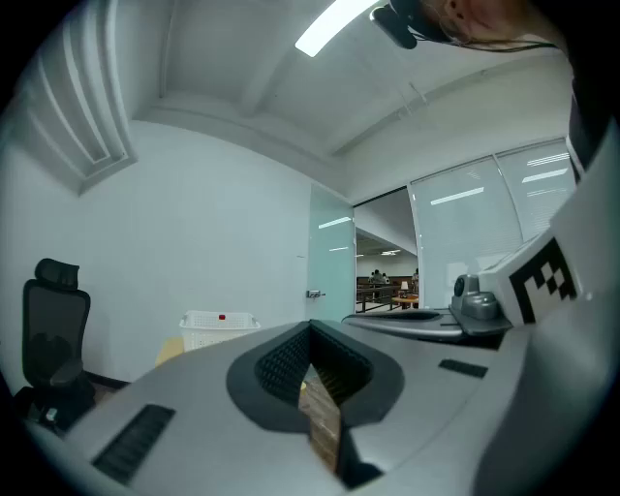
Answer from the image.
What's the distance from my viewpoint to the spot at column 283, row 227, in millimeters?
1591 millimeters.

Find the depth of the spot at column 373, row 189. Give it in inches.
87.3 inches.

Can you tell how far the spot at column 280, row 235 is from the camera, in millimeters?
1555 millimeters.

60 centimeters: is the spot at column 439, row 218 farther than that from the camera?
Yes.

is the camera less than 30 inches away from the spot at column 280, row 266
No.

